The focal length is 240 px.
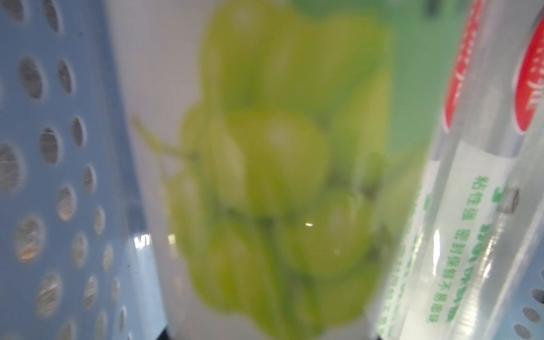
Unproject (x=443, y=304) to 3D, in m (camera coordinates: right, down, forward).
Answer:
(0.094, 0.069, 0.135)

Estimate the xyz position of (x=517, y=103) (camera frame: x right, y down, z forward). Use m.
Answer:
(0.088, -0.022, 0.089)

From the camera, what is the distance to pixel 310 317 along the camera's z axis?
0.073m

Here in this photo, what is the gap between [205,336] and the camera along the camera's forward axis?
0.069m

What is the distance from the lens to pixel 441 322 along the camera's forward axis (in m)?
0.140

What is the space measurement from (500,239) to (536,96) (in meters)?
0.066

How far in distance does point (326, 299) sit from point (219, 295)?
4.3cm

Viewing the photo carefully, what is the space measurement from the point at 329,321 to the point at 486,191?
85 mm

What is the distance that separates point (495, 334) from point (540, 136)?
0.447ft

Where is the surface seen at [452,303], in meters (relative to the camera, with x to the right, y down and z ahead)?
(0.099, 0.069, 0.135)

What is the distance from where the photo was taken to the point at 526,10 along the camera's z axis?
0.258ft

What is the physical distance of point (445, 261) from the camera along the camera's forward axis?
0.401ft

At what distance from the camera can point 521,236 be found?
4.74 inches

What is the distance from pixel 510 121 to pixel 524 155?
0.80 inches

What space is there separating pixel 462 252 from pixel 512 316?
80 mm

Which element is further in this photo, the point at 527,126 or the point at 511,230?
the point at 511,230

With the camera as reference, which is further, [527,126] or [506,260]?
[506,260]

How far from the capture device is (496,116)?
0.092 metres

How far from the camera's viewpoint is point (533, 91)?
0.286 feet

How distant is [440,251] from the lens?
12.0cm
